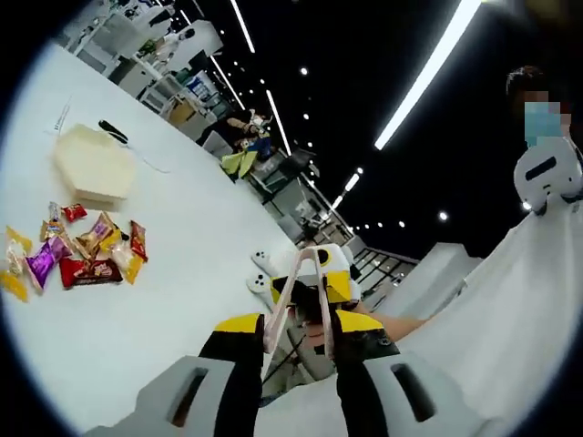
If I'm looking through this camera, how far away is the spot at (298,189)? About 574.6 centimeters.
Could you check if the white table at (182,273) is closer to the camera than 20 centimeters? Yes or no? No.
Given 320 centimeters, is the spot at (232,161) nearer the camera than that? Yes or no? Yes.
Which has the lower depth value, the spot at (336,295) or the spot at (398,269)? The spot at (336,295).
